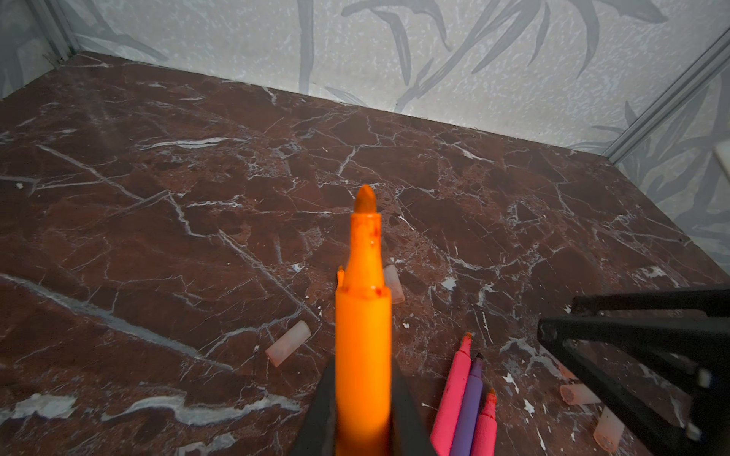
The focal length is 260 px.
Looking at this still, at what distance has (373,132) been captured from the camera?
18.37 inches

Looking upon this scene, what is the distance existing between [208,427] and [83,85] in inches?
18.66

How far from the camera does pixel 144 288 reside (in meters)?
0.22

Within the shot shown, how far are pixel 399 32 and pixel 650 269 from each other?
0.56m

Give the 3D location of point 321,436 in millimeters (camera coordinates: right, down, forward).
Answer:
(-10, 48, 62)

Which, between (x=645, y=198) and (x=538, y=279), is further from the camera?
(x=645, y=198)

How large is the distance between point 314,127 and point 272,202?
0.18m

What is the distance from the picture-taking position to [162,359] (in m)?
0.19

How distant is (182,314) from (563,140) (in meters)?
0.85

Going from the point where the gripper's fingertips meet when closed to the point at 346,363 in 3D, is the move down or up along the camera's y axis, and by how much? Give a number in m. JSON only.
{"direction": "up", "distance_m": 0.019}

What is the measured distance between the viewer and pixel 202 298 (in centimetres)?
22.7

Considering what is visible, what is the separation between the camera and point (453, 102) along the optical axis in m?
0.57

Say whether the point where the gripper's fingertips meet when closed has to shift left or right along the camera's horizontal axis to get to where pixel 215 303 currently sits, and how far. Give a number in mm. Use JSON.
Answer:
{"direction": "left", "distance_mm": 131}

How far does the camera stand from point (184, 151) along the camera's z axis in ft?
1.08

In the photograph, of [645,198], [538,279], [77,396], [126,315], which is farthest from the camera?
[645,198]

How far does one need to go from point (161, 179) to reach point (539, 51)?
2.239 feet

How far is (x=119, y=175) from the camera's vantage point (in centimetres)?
28.6

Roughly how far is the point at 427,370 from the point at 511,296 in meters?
0.15

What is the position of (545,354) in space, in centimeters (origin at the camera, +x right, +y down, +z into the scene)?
(19.2, 12.6, 27.1)

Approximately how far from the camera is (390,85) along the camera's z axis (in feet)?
1.75

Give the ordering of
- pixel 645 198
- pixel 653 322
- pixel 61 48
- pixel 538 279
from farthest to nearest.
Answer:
1. pixel 645 198
2. pixel 61 48
3. pixel 538 279
4. pixel 653 322

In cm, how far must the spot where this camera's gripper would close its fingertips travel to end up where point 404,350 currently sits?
16.1

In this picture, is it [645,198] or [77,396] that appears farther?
[645,198]

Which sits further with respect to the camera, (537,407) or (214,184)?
(214,184)

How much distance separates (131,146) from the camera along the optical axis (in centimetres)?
31.6

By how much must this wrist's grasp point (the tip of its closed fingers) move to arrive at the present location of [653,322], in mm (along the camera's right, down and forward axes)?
(129, -12, 18)

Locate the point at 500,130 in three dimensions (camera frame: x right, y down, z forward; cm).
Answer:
(33.6, -22.1, 62.9)
